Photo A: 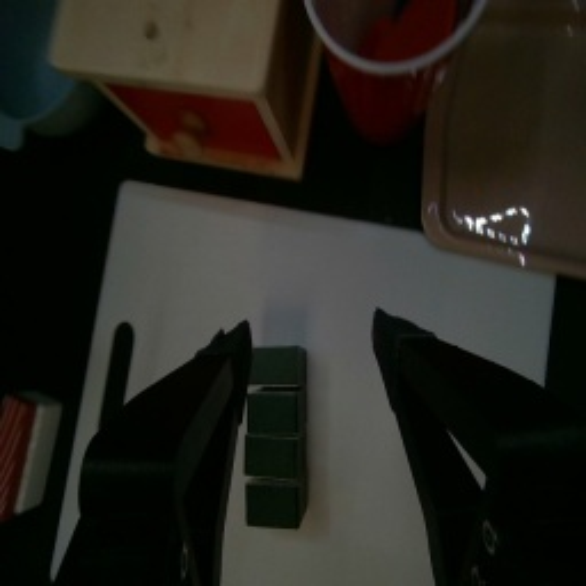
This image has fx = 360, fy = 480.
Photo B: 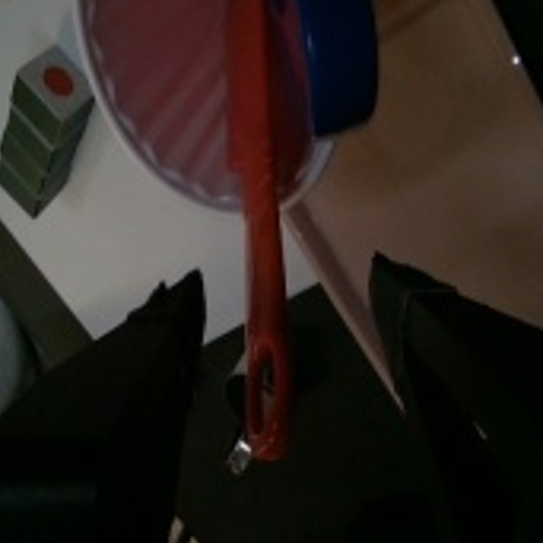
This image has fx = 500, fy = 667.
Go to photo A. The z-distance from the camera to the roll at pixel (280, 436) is 23.5cm.
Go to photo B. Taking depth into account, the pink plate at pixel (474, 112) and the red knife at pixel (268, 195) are 14.6cm apart.
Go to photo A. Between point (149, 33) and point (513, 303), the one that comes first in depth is point (149, 33).
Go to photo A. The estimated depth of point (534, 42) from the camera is 27.2cm.
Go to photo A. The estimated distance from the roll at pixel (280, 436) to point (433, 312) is 13.2cm.
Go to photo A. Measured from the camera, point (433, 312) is 26.7cm away.
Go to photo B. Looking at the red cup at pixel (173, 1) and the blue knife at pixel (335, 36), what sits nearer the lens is the blue knife.
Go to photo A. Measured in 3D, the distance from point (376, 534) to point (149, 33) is 29.5cm.
